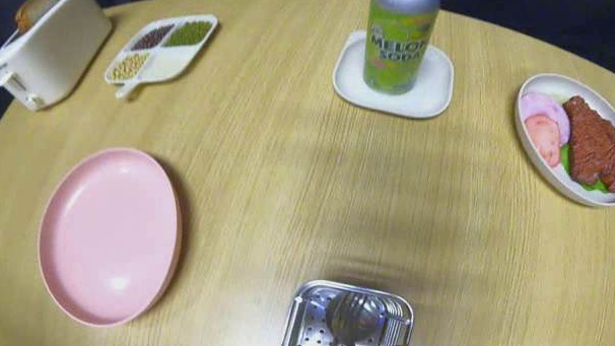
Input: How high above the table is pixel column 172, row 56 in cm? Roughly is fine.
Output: Its height is 2 centimeters.
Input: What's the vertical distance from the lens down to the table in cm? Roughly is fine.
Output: It's 30 centimeters up.
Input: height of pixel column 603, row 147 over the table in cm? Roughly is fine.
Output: Its height is 4 centimeters.
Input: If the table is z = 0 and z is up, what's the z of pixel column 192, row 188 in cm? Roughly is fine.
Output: Its height is 0 centimeters.
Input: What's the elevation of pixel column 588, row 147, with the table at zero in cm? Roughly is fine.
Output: Its height is 3 centimeters.
